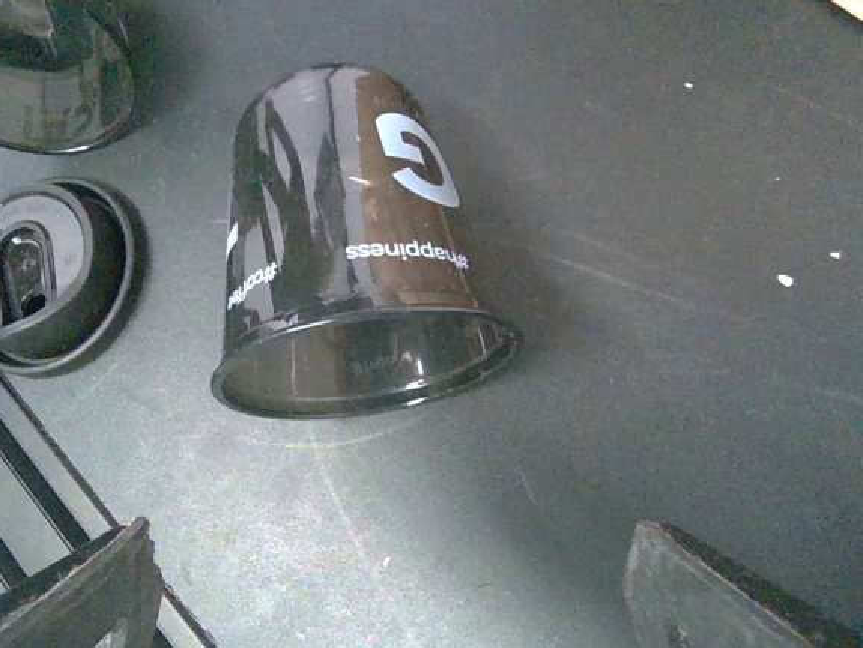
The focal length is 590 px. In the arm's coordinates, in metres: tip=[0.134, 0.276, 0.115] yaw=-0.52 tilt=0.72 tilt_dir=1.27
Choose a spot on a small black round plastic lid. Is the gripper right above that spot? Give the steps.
Small black round plastic lid: at (45, 262)
Where the gripper would land: (452, 526)
Gap right in the image ~ -0.158 m
Gap up in the image ~ 0.102 m
Image right, in the arm's axes = (cos(yaw), sin(yaw)) = (cos(-0.52), sin(-0.52)) = (0.868, -0.497)
Image up, in the arm's axes = (-sin(yaw), cos(yaw)) = (0.497, 0.868)
Move = gap right * image right + gap up * image up = -0.158 * (0.868, -0.497) + 0.102 * (0.497, 0.868) = (-0.086, 0.167) m
New position = tip + move = (0.134, 0.276) + (-0.086, 0.167) = (0.048, 0.443) m
Distance to move = sqrt((-0.086)**2 + 0.167**2) = 0.188 m
Lined up (within 0.02 m)? 0.188 >= 0.02, so no
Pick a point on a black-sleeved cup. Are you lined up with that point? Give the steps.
Black-sleeved cup: at (354, 314)
Where the gripper would land: (452, 526)
Gap right in the image ~ -0.013 m
Gap up in the image ~ 0.049 m
Image right, in the arm's axes = (cos(yaw), sin(yaw)) = (cos(-0.52), sin(-0.52)) = (0.868, -0.497)
Image up, in the arm's axes = (-sin(yaw), cos(yaw)) = (0.497, 0.868)
Move = gap right * image right + gap up * image up = -0.013 * (0.868, -0.497) + 0.049 * (0.497, 0.868) = (0.013, 0.049) m
New position = tip + move = (0.134, 0.276) + (0.013, 0.049) = (0.147, 0.325) m
Distance to move = sqrt(0.013**2 + 0.049**2) = 0.051 m
Lined up (within 0.02 m)? 0.051 >= 0.02, so no
